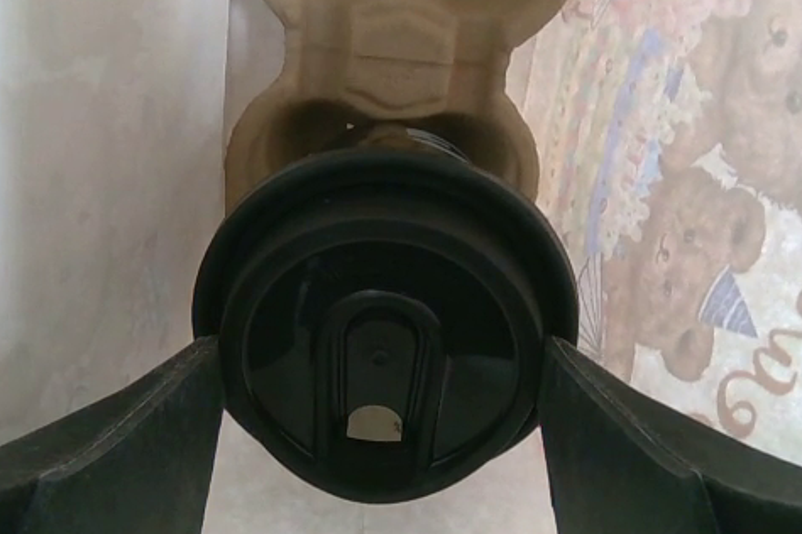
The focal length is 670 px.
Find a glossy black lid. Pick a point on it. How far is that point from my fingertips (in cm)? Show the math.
Where the fingertips would meet: at (381, 351), depth ≈ 14.9 cm
Glossy black lid: at (384, 291), depth ≈ 13.9 cm
Ahead = object depth − fingertip depth = 13.9 − 14.9 = -1.0 cm
Right of the fingertips ≈ 0.1 cm
Down from the fingertips ≈ -1.4 cm
Straight-line distance = √(ahead² + right² + down²) = √((-1.0)² + 0.1² + (-1.4)²) = 1.7 cm
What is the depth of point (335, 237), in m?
0.133
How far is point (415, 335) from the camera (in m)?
0.143
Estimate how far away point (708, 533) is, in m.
0.069
